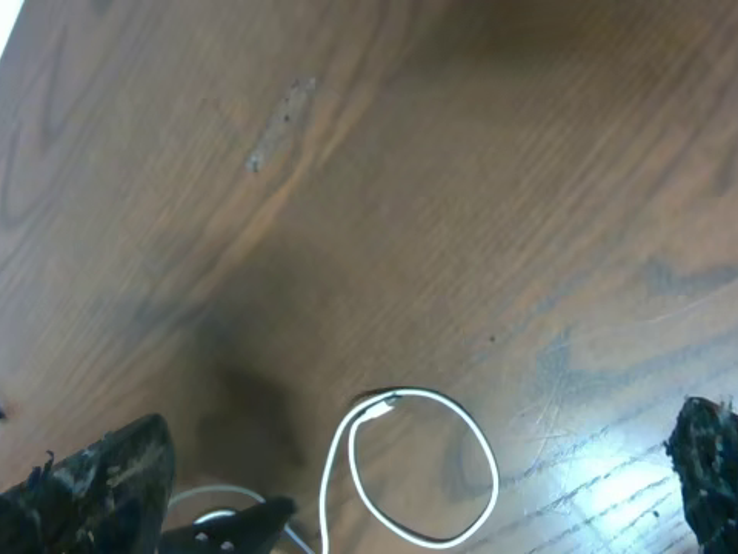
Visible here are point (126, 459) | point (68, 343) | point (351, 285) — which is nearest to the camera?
point (126, 459)

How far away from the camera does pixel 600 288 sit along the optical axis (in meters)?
0.253

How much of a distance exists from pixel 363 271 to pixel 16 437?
1.535 ft

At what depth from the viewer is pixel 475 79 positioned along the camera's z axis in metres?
0.277

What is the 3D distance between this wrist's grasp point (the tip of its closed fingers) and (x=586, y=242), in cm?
20.0

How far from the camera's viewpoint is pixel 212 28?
0.371 metres

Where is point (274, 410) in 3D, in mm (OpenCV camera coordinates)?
(-69, 98, 373)

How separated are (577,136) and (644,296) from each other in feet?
0.294

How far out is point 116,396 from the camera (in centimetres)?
46.5

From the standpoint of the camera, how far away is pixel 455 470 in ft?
0.998

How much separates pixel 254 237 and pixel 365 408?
14.5 centimetres

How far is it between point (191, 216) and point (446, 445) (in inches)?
10.09

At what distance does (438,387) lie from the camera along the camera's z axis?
0.305 m

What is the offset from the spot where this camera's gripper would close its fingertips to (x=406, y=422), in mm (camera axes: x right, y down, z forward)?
(17, 59, 224)

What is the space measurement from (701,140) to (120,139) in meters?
0.422

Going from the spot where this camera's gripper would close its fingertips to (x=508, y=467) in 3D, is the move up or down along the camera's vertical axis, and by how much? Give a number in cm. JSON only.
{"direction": "down", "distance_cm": 7.7}

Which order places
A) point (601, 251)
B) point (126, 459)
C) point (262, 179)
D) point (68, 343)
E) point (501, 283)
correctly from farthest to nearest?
point (68, 343)
point (262, 179)
point (501, 283)
point (601, 251)
point (126, 459)

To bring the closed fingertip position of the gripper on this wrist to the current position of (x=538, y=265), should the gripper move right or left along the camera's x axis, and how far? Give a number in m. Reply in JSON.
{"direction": "right", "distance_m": 0.086}

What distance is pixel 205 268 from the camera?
396 mm

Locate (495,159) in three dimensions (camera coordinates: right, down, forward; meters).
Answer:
(0.072, -0.066, 0.275)

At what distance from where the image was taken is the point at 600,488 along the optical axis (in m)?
0.262

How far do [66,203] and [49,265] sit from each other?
0.065 metres

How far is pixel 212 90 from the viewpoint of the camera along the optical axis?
37.6 centimetres

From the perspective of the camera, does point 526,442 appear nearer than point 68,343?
Yes

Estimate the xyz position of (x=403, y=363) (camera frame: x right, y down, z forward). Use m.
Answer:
(0.022, 0.055, 0.316)

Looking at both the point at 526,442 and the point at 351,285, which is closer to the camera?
the point at 526,442

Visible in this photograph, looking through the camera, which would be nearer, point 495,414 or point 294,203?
point 495,414
